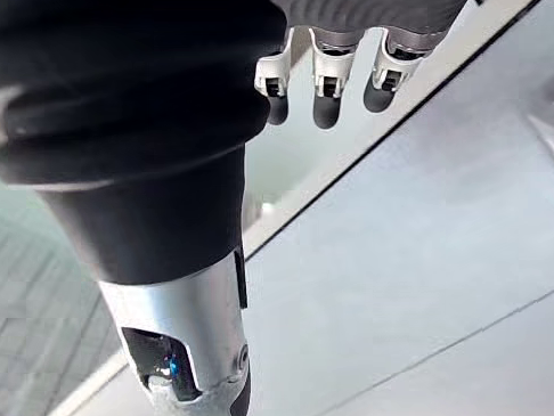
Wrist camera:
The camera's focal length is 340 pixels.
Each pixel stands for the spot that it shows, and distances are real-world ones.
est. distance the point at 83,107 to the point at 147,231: 2.1 centimetres
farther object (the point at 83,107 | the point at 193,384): the point at 193,384
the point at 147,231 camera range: 5.8 centimetres
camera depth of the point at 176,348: 7.2 centimetres
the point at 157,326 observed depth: 6.9 centimetres
